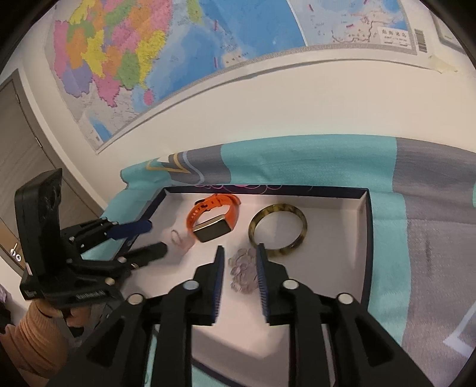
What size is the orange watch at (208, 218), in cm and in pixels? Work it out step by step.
Real size ≈ 7.0 cm
Endpoints: (187, 227), (238, 206)
Size in the image = √((238 − 187)² + (227 − 206)²) = 55 px
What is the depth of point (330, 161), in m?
0.204
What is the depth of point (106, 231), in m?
0.174
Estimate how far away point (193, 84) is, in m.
0.220
